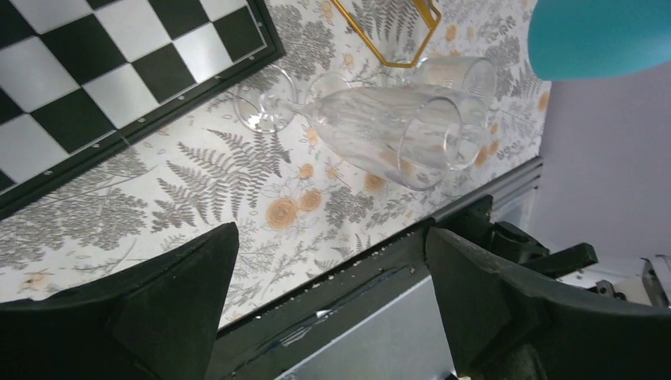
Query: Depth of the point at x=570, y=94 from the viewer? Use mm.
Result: 701 mm
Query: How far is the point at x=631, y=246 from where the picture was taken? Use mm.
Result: 708 mm
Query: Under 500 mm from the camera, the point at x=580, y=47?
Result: Yep
